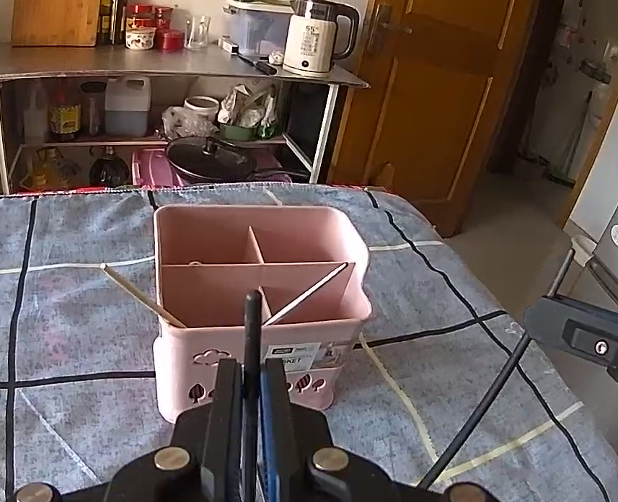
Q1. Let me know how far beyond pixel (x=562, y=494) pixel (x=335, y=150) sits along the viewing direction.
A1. The depth offset of pixel (x=335, y=150) relative to pixel (x=562, y=494) is 4.2 ft.

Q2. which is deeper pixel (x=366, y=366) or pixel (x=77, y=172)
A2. Between pixel (x=366, y=366) and pixel (x=77, y=172), the one lying at greater depth is pixel (x=77, y=172).

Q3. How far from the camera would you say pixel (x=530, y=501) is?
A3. The depth of pixel (x=530, y=501) is 1.0 ft.

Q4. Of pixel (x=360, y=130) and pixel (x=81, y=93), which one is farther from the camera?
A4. Of pixel (x=81, y=93) and pixel (x=360, y=130), the more distant from the viewpoint is pixel (x=360, y=130).

